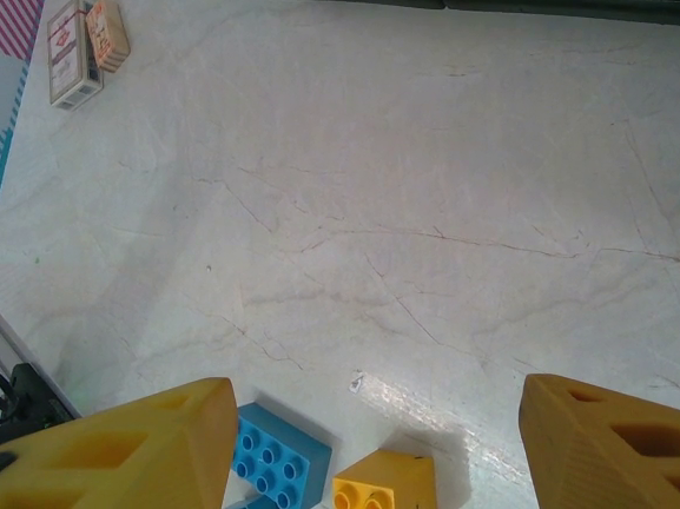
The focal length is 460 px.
(1) Viewed from the camera, which direction does the yellow-orange lego at [389, 480] move if it trades places with the blue lego at [278, 458]: right or left?
Solution: left
(2) Drawing a vertical line through the blue lego at [278, 458], how many of the yellow-orange lego at [389, 480] and the blue lego at [278, 458] lie strictly to its left in the picture: one or none?
Solution: none
